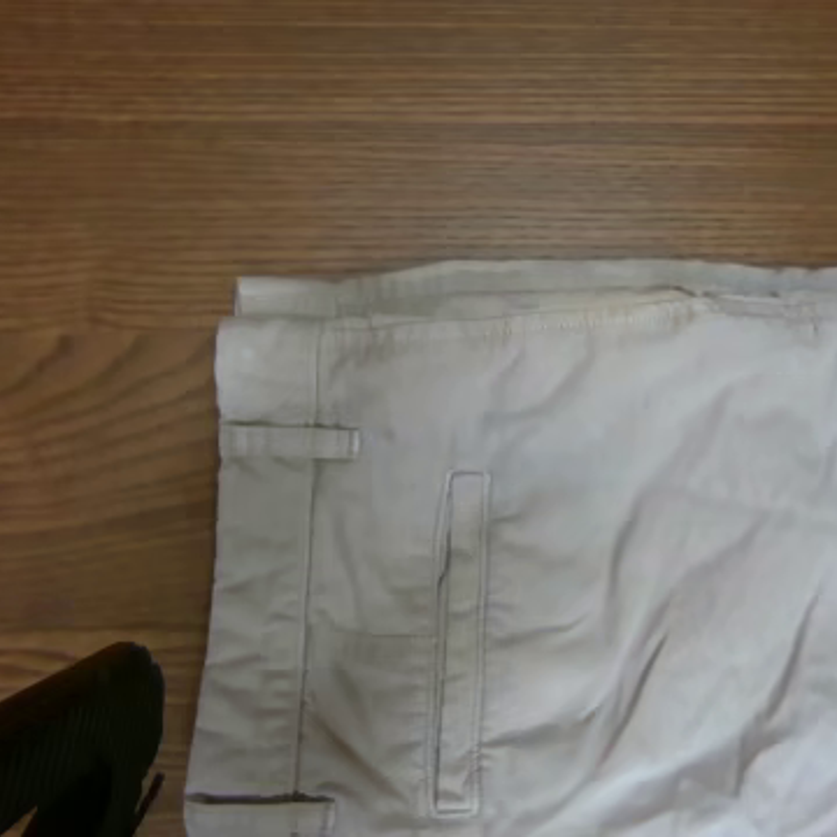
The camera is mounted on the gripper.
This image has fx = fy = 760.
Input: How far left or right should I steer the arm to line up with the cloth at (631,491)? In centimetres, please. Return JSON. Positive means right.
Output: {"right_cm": 4.8}
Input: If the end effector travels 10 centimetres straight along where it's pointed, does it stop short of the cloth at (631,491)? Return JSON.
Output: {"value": true}
